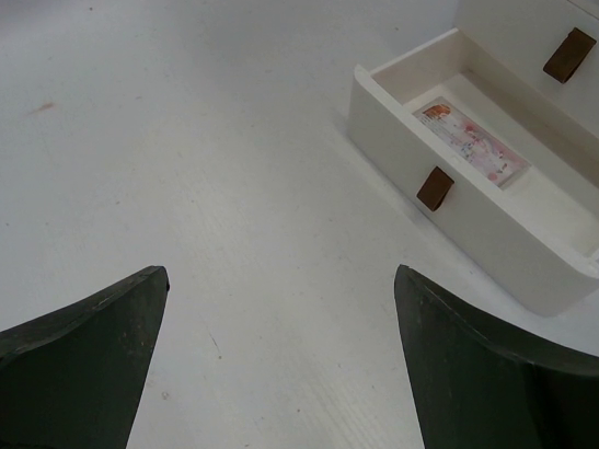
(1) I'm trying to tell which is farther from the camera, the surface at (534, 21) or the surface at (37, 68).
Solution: Probably the surface at (37, 68).
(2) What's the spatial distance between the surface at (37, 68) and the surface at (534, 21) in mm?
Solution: 535 mm or so.
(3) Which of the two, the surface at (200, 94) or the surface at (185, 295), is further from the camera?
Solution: The surface at (200, 94) is the farther one.
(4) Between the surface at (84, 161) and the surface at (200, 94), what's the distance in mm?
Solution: That's roughly 145 mm.
